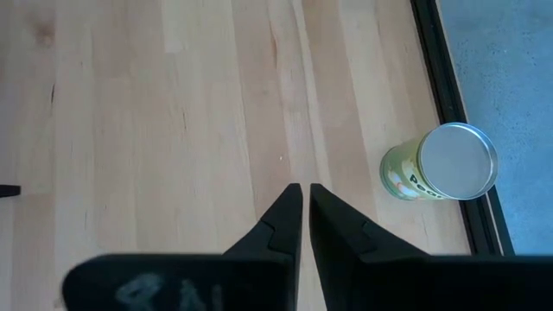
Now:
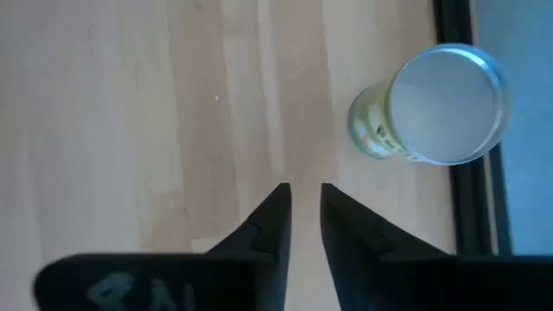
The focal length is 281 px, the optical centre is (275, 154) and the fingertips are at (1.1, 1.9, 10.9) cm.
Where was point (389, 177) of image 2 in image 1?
[416, 214]
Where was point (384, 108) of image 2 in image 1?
[416, 161]
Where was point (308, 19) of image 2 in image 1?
[344, 101]
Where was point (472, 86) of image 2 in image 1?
[471, 149]
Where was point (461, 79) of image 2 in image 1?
[464, 143]
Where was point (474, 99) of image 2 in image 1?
[475, 156]
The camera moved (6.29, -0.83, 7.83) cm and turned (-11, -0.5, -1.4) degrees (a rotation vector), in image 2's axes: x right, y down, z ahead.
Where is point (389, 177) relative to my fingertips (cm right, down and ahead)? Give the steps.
Same point in image 1: (416, 214)
Lens distortion: small
With the camera's turn undone = (416, 214) rotated by (11, 0.5, 1.4) degrees = (415, 163)
Shift in x = 415 − 389 = 26 px
Pixels from centre = 415 − 275 = 140 px
Depth = (focal length × move right − pixels from centre × move ahead) ÷ shift = (281 × 6.29 − 140 × 7.83) ÷ 26 = (1767.49 − 1096.2) ÷ 26 = 671.29 ÷ 26 = 25.8 cm
Right of the camera = (x − centre x) × depth ÷ focal length = (389 − 275) × 25.8 ÷ 281 = 10.5 cm
Down from the camera = (y − centre y) × depth ÷ focal length = (177 − 154) × 25.8 ÷ 281 = 2.1 cm
Offset = (right, down, depth) − fingertips = (10.5, 2.1, 25.8) − (1.1, 1.9, 10.9) = (9.4, 0.2, 14.9) cm
If I closed now, would that point be between the fingertips? no
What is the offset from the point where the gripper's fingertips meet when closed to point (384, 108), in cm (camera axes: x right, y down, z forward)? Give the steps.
Same point in image 1: (416, 161)
Lens distortion: small
With the camera's turn undone = (416, 161) rotated by (11, 0.5, 1.4) degrees = (421, 110)
Shift in x = 421 − 384 = 37 px
Pixels from centre = 421 − 275 = 146 px
Depth = (focal length × move right − pixels from centre × move ahead) ÷ shift = (281 × 6.29 − 146 × 7.83) ÷ 37 = (1767.49 − 1143.18) ÷ 37 = 624.31 ÷ 37 = 16.9 cm
Right of the camera = (x − centre x) × depth ÷ focal length = (384 − 275) × 16.9 ÷ 281 = 6.6 cm
Down from the camera = (y − centre y) × depth ÷ focal length = (108 − 154) × 16.9 ÷ 281 = -2.8 cm
Offset = (right, down, depth) − fingertips = (6.6, -2.8, 16.9) − (1.1, 1.9, 10.9) = (5.5, -4.7, 6.0) cm
If I closed now, would that point be between the fingertips? no
